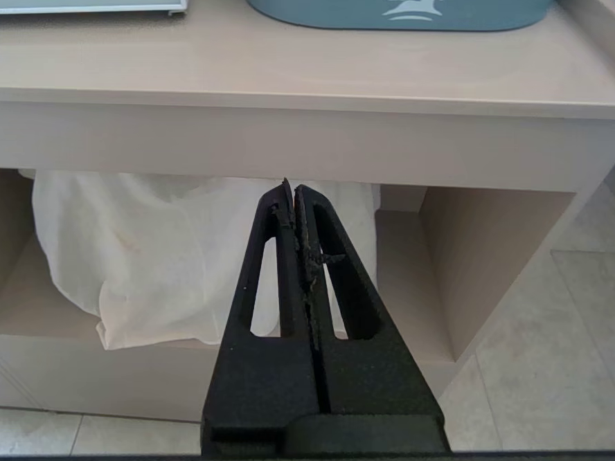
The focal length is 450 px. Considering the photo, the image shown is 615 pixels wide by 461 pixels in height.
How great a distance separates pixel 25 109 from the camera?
38.0 centimetres

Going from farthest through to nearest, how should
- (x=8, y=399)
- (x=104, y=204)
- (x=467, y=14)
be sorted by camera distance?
(x=8, y=399) → (x=104, y=204) → (x=467, y=14)

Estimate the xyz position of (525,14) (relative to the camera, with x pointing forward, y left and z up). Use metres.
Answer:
(0.470, -0.212, 0.213)

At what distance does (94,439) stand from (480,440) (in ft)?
2.886

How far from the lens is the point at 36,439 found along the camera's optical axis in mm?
973

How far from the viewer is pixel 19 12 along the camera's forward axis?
0.421 m

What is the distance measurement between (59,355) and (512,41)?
82.5 centimetres

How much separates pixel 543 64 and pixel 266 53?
0.825 ft

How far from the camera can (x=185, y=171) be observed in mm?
446

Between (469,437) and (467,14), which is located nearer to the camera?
(467,14)

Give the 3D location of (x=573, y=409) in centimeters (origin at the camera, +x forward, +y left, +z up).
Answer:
(116.7, -62.8, -42.8)

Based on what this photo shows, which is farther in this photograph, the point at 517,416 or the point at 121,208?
the point at 517,416

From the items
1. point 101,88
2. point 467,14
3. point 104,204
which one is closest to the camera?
point 101,88

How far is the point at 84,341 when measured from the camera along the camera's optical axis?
0.735m

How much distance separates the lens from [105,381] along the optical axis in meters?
0.861

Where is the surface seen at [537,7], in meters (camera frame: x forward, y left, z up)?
(0.474, -0.225, 0.221)

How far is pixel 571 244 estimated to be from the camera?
1487 millimetres

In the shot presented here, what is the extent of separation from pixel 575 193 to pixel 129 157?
1.480 ft

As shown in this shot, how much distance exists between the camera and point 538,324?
51.29 inches

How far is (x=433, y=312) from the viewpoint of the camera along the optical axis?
2.721 feet

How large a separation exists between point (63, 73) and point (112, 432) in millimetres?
893

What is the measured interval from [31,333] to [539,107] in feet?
2.596

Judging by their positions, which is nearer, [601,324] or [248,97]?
[248,97]
